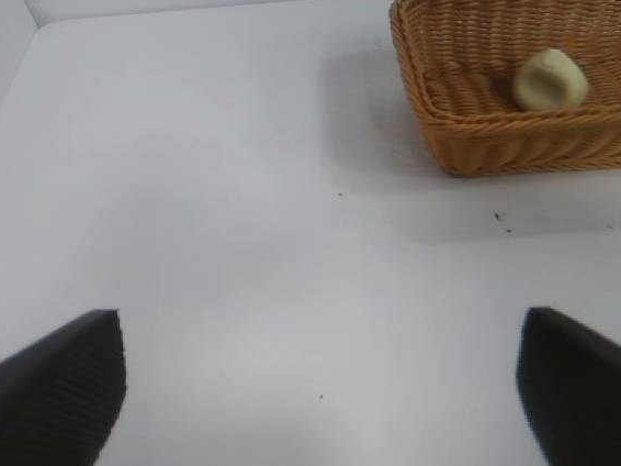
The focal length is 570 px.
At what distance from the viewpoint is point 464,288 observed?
38.1 centimetres

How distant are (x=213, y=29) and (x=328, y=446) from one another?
17.22 inches

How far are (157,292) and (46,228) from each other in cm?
10.9

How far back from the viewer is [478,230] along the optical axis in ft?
1.343

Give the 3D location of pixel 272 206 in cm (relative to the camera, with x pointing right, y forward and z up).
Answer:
(-2.9, 43.5, 2.1)

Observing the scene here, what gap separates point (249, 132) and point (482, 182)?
0.198 metres

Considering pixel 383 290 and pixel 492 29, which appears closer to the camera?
pixel 383 290

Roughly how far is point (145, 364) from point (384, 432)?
153 mm

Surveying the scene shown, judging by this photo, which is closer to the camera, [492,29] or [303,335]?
[303,335]

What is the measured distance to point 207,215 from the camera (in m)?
0.432

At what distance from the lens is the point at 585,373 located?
0.096 m

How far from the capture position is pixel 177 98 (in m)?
0.521

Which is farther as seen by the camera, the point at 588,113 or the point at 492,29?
the point at 492,29

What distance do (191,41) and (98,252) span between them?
264 mm

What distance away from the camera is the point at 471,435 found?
1.065 ft

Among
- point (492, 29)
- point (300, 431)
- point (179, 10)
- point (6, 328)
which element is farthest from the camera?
point (179, 10)

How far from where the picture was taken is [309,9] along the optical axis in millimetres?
602

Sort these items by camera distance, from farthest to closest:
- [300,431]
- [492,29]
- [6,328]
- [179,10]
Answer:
[179,10] → [492,29] → [6,328] → [300,431]

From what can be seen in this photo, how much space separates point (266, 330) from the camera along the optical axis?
37.0cm

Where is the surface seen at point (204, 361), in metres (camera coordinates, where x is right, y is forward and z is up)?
(-0.066, 0.360, -0.080)

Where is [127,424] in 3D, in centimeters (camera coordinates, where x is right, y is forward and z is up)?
(-11.0, 34.7, -11.5)

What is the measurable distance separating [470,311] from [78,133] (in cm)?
35.8

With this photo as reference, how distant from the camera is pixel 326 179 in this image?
0.450 meters
